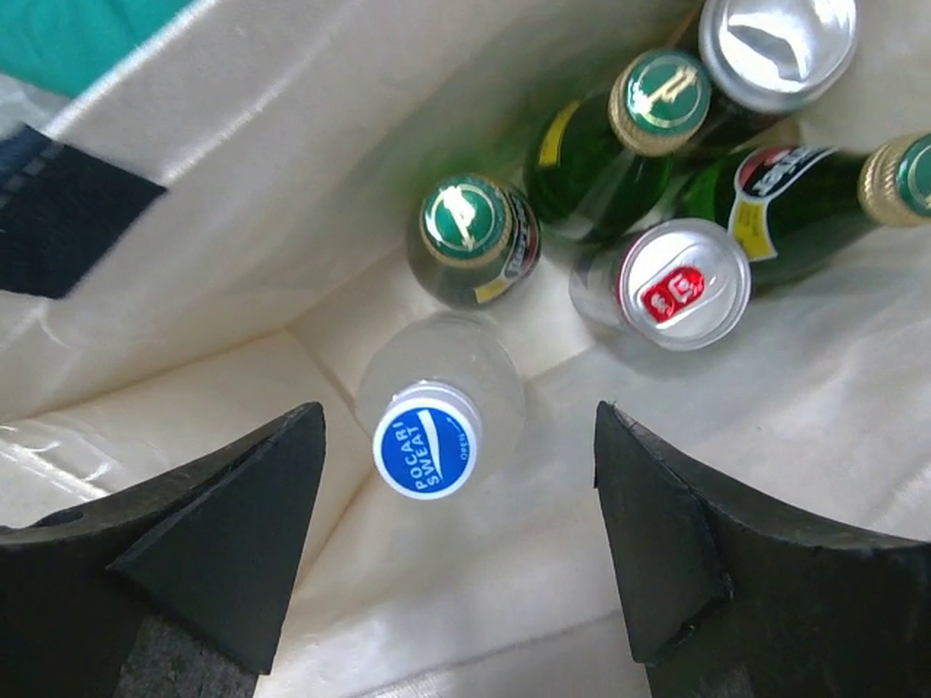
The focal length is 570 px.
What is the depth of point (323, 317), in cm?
35.9
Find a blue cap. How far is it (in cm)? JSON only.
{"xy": [425, 448], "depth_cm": 15.8}
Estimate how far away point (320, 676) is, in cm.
15.9
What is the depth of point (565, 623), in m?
0.145
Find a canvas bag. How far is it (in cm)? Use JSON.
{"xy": [218, 175], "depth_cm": 13.8}
